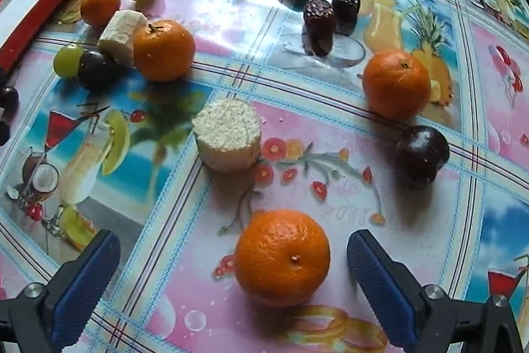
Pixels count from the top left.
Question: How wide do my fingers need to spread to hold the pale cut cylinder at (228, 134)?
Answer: 2.7 cm

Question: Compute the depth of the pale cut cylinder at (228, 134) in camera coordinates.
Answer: 11.5 cm

